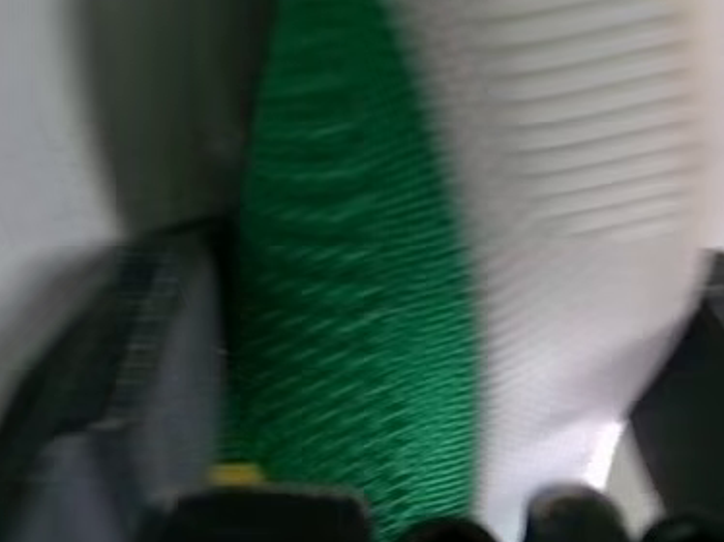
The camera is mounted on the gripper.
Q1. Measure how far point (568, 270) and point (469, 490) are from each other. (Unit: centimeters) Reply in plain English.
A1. The distance from point (568, 270) to point (469, 490) is 3.2 centimetres.

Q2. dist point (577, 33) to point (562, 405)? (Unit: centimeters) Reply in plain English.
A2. Point (562, 405) lies at a distance from point (577, 33) of about 3.8 centimetres.

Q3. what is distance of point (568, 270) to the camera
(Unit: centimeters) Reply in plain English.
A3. Relative to the camera, point (568, 270) sits at a depth of 6.9 centimetres.

